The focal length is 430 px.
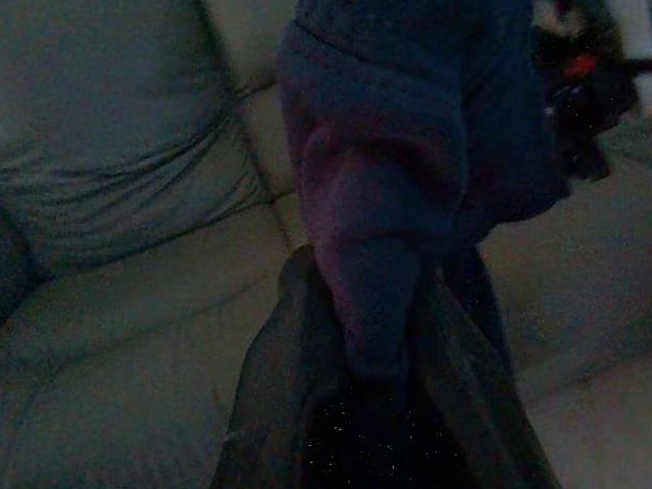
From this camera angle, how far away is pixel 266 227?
30.80 inches

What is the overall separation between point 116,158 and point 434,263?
2.859ft

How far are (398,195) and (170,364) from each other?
525 mm

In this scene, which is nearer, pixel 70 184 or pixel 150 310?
pixel 150 310

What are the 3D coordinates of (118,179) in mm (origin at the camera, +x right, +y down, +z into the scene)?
(-405, -125, 822)

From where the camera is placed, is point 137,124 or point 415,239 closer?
point 415,239

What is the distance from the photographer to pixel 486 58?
73mm

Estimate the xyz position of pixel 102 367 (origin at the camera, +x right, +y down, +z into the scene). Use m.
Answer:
(-0.287, 0.159, 0.543)

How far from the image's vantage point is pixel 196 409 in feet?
1.585

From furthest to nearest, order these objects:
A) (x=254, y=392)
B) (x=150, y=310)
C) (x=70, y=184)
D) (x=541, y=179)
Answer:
1. (x=70, y=184)
2. (x=150, y=310)
3. (x=541, y=179)
4. (x=254, y=392)

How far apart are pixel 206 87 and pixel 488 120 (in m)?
0.898

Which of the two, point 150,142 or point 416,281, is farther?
point 150,142

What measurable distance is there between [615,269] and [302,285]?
596 millimetres

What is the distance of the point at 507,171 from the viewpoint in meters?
0.093

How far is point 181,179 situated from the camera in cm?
85.6

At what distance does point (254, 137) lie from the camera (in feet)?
3.023

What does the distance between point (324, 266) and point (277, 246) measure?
0.653 metres

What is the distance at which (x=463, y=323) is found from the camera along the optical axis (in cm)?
6.8

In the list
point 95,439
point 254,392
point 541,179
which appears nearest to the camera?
point 254,392

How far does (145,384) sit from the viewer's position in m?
0.507

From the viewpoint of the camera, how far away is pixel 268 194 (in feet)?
2.998

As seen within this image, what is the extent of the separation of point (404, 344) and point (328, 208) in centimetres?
2.5

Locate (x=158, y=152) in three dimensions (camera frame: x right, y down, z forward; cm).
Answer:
(-33.4, -18.2, 83.9)
